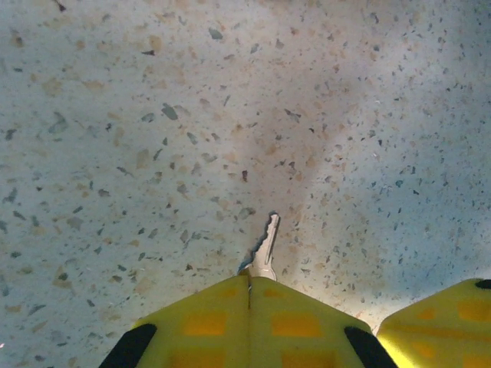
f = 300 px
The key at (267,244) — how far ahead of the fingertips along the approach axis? 0.013 m
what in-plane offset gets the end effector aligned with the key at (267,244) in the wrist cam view Right 0.006 m, then up 0.009 m
